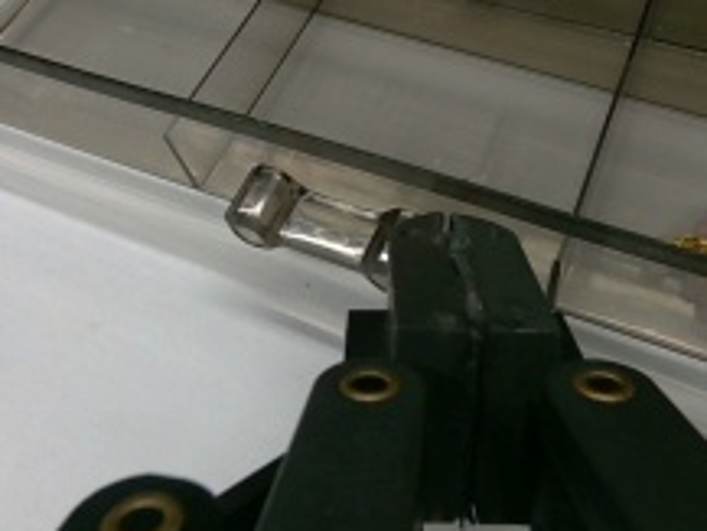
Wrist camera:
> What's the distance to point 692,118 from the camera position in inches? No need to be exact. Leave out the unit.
5
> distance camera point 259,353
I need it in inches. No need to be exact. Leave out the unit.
5
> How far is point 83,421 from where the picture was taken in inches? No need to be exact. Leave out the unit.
5
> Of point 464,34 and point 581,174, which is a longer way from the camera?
point 464,34
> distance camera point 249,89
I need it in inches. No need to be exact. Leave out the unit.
6
